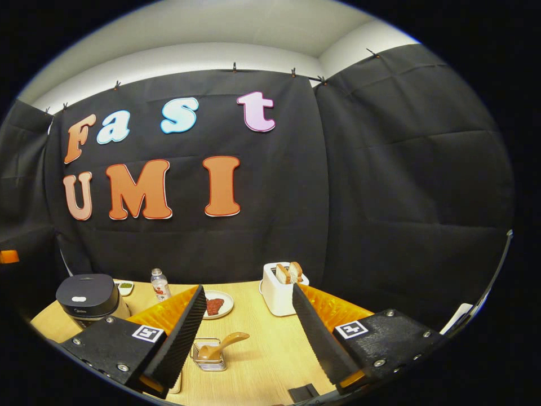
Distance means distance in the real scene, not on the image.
The distance of point column 103, row 134 from point column 336, row 246 is about 55.9 inches.
Point column 176, row 222 sits 28.9 inches from the camera.
Between point column 149, row 163 and point column 336, row 246, the one that lies farther from the camera is point column 336, row 246.
Point column 103, row 134 appears at a camera distance of 22.4 inches.
